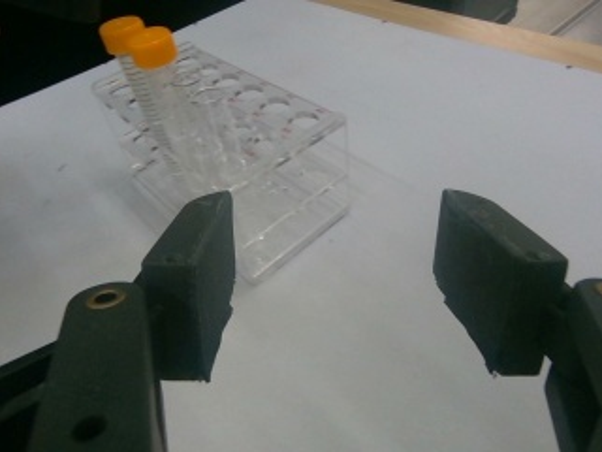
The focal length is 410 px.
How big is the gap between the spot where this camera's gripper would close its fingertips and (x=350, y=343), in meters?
0.107

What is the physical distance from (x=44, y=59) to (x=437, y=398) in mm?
612

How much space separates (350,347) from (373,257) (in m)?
0.059

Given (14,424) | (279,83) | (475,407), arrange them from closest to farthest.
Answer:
(14,424) < (475,407) < (279,83)

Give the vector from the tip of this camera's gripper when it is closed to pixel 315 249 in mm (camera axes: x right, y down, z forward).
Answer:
(-2, 8, 136)

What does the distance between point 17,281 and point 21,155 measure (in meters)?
0.147

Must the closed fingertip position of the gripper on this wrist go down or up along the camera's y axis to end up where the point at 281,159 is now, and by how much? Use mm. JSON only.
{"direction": "up", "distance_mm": 38}

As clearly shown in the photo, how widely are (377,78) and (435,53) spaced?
0.071m

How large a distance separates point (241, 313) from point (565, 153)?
0.245 m

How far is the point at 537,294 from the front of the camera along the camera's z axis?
7.4 centimetres

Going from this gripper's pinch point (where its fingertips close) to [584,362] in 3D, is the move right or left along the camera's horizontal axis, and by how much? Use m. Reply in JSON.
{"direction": "right", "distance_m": 0.034}

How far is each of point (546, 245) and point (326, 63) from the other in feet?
1.218

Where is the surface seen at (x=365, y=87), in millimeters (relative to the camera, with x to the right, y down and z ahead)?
(59, -125, 368)

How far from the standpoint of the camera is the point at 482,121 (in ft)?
1.035

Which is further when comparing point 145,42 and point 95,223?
point 95,223

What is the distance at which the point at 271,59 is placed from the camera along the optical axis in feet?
1.391

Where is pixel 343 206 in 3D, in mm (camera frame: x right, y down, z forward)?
(27, -13, 265)

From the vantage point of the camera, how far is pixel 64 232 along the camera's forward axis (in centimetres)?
28.1

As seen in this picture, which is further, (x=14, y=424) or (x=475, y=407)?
(x=475, y=407)

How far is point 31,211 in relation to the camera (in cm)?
29.8

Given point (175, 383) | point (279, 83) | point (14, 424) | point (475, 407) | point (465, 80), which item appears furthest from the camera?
point (279, 83)

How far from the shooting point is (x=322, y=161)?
0.301 meters

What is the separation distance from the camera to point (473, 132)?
30.7 centimetres

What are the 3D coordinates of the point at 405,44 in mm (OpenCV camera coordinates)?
(108, -187, 418)

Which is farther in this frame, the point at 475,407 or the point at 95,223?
the point at 95,223

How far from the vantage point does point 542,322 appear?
0.249 ft

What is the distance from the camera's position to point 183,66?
0.280 m
